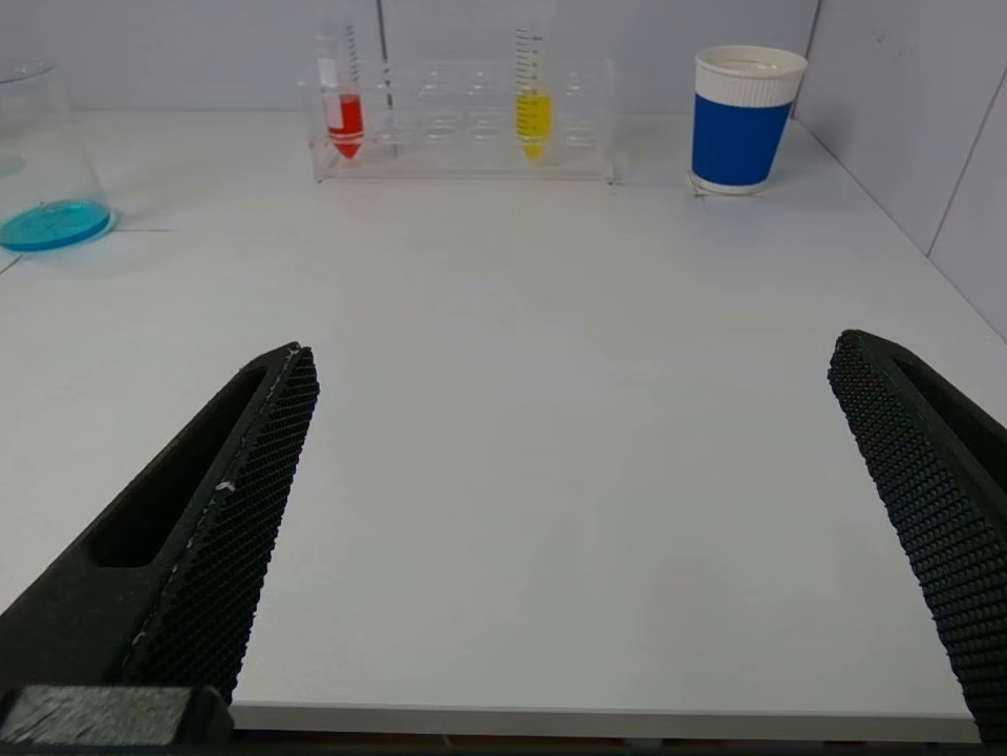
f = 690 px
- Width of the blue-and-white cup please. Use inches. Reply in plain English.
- Maybe 2.5 in.
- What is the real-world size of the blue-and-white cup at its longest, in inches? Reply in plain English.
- It measures roughly 4.3 in.
